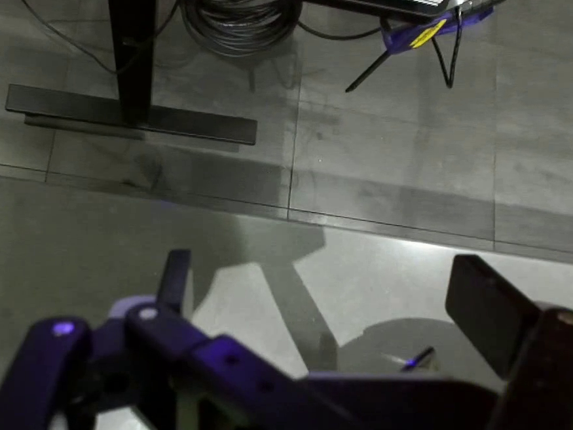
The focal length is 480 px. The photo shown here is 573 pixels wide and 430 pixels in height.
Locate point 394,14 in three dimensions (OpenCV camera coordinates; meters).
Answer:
(0.096, -0.180, 0.446)

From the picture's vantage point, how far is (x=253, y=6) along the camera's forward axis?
0.579m

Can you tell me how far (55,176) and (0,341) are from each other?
0.975 m

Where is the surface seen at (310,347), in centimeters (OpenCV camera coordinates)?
(1.3, 7.5, 27.4)

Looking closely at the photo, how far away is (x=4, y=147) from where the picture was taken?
1.078 meters

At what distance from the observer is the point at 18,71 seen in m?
1.117

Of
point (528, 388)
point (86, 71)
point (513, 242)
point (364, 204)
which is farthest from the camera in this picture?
point (513, 242)

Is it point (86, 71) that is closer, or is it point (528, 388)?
point (528, 388)

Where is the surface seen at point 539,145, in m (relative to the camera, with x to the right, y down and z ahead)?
(0.750, -0.209, 1.534)

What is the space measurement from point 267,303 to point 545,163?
4.892 feet

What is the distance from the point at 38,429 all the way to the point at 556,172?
1.692 m

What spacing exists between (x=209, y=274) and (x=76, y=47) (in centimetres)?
113.1

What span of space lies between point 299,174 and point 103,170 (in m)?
0.500

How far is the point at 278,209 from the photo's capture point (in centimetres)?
124.4

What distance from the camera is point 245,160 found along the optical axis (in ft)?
4.059

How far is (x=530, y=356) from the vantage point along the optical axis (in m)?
0.099

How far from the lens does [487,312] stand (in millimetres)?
145

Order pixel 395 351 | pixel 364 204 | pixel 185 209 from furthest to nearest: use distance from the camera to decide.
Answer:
pixel 364 204 > pixel 395 351 > pixel 185 209

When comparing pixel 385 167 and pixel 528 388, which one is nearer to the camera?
pixel 528 388

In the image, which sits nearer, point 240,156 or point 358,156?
point 240,156

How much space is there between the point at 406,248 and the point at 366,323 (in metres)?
0.053

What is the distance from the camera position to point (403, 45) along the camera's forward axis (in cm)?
52.2

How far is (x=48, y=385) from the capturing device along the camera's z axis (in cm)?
8.5
